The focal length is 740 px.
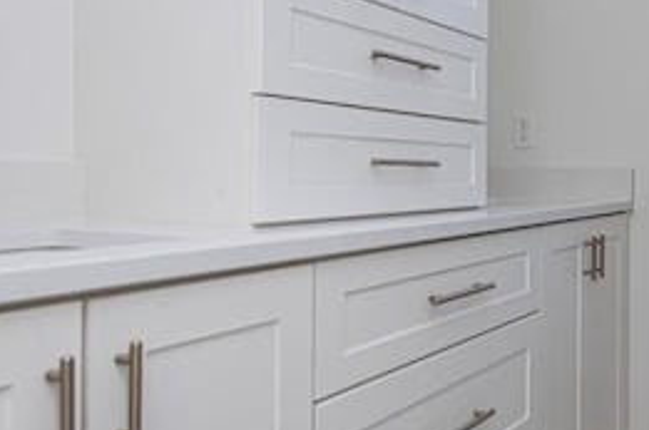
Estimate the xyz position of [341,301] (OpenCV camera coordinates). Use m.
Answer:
(0.02, 0.09, 0.79)

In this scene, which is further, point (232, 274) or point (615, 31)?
point (615, 31)

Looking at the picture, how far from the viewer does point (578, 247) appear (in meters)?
1.39

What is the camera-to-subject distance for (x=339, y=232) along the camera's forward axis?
0.78 m

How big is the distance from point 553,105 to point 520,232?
2.39 ft

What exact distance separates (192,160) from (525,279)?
0.55 metres

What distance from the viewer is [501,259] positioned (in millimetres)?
1078

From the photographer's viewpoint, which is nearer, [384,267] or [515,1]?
[384,267]

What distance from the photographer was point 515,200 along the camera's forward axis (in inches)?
68.9

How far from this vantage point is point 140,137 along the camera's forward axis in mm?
1052

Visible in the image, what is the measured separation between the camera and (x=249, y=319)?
0.66 m

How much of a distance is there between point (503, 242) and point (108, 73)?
606 millimetres

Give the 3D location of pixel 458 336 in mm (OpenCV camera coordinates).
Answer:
(174, 154, 931)

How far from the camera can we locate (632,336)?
5.46ft

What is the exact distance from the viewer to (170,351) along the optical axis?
59 cm

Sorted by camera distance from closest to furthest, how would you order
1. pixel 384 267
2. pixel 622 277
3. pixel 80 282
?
pixel 80 282 < pixel 384 267 < pixel 622 277

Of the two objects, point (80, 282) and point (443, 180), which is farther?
point (443, 180)

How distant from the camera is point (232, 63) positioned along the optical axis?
94 centimetres

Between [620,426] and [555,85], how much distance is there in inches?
32.7

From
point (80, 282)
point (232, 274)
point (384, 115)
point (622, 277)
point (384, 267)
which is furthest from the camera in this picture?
point (622, 277)

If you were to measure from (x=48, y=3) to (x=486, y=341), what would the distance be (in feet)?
2.54

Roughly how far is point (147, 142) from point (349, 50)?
0.98ft

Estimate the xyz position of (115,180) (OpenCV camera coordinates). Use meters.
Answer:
(-0.27, -0.05, 1.08)
